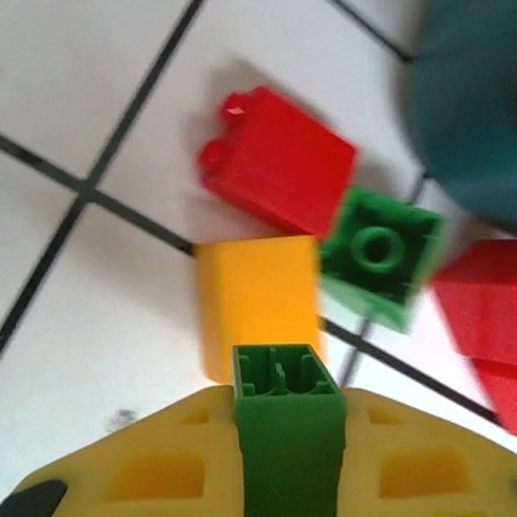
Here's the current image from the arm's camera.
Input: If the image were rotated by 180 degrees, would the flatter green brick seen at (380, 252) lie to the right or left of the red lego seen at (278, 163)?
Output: left
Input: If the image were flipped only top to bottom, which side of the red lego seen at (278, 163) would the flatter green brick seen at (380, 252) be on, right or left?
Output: right
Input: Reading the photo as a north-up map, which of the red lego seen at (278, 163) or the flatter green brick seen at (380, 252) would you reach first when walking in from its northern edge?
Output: the red lego
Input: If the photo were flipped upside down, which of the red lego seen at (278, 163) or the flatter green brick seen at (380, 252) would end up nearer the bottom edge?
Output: the red lego
